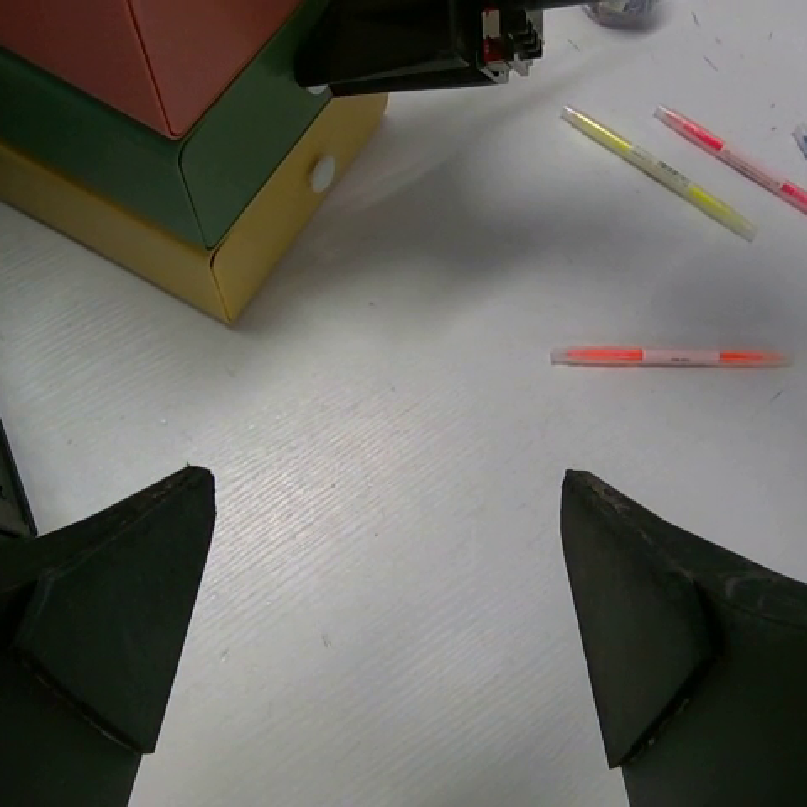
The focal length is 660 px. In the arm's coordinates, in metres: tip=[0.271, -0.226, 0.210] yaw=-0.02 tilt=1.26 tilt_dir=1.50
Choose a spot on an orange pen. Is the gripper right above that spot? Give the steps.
Orange pen: at (594, 357)
Where the gripper would land: (346, 586)
Offset right in the picture ≈ 0.141 m
Offset up in the picture ≈ 0.133 m
Picture right, in the arm's axes = (cos(yaw), sin(yaw)) = (cos(-0.02), sin(-0.02)) = (1.000, -0.020)
Picture up, in the arm's axes = (-sin(yaw), cos(yaw)) = (0.020, 1.000)
Move = offset right × picture right + offset up × picture up = 0.141 × (1.000, -0.020) + 0.133 × (0.020, 1.000) = (0.144, 0.130) m
New position = tip + move = (0.271, -0.226) + (0.144, 0.130) = (0.415, -0.096) m
Distance to move = √(0.144² + 0.130²) = 0.194 m
Lined up (within 0.02 m)? 0.194 ≥ 0.02, so no
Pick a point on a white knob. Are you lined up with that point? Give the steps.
White knob: at (321, 177)
Where the gripper would land: (346, 586)
Offset right in the picture ≈ -0.022 m
Offset up in the picture ≈ 0.214 m
Picture right, in the arm's axes = (cos(yaw), sin(yaw)) = (cos(-0.02), sin(-0.02)) = (1.000, -0.020)
Picture up, in the arm's axes = (-sin(yaw), cos(yaw)) = (0.020, 1.000)
Move = offset right × picture right + offset up × picture up = -0.022 × (1.000, -0.020) + 0.214 × (0.020, 1.000) = (-0.018, 0.214) m
New position = tip + move = (0.271, -0.226) + (-0.018, 0.214) = (0.253, -0.012) m
Distance to move = √((-0.018)² + 0.214²) = 0.215 m
Lined up (within 0.02 m)? 0.215 ≥ 0.02, so no
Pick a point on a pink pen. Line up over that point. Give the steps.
Pink pen: at (695, 133)
Where the gripper would land: (346, 586)
Offset right in the picture ≈ 0.232 m
Offset up in the picture ≈ 0.308 m
Picture right, in the arm's axes = (cos(yaw), sin(yaw)) = (cos(-0.02), sin(-0.02)) = (1.000, -0.020)
Picture up, in the arm's axes = (-sin(yaw), cos(yaw)) = (0.020, 1.000)
Move = offset right × picture right + offset up × picture up = 0.232 × (1.000, -0.020) + 0.308 × (0.020, 1.000) = (0.238, 0.303) m
New position = tip + move = (0.271, -0.226) + (0.238, 0.303) = (0.509, 0.077) m
Distance to move = √(0.238² + 0.303²) = 0.385 m
Lined up already (within 0.02 m)? 0.385 ≥ 0.02, so no
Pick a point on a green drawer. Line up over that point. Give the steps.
Green drawer: at (190, 184)
Where the gripper would land: (346, 586)
Offset right in the picture ≈ -0.071 m
Offset up in the picture ≈ 0.137 m
Picture right, in the arm's axes = (cos(yaw), sin(yaw)) = (cos(-0.02), sin(-0.02)) = (1.000, -0.020)
Picture up, in the arm's axes = (-sin(yaw), cos(yaw)) = (0.020, 1.000)
Move = offset right × picture right + offset up × picture up = -0.071 × (1.000, -0.020) + 0.137 × (0.020, 1.000) = (-0.068, 0.138) m
New position = tip + move = (0.271, -0.226) + (-0.068, 0.138) = (0.203, -0.088) m
Distance to move = √((-0.068)² + 0.138²) = 0.154 m
Lined up already (within 0.02 m)? 0.154 ≥ 0.02, so no
